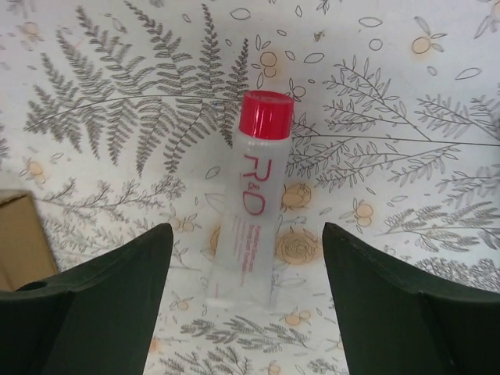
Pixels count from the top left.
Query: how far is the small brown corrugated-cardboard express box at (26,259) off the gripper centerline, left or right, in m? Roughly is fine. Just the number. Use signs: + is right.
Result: -0.16
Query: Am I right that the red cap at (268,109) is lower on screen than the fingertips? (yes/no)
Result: no
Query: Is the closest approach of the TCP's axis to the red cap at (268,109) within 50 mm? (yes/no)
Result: yes
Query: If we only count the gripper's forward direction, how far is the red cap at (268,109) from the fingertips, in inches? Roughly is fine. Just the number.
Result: 2
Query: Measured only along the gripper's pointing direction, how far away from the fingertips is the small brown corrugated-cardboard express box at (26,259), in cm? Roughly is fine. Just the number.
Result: 2
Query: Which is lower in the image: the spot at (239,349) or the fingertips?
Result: the spot at (239,349)
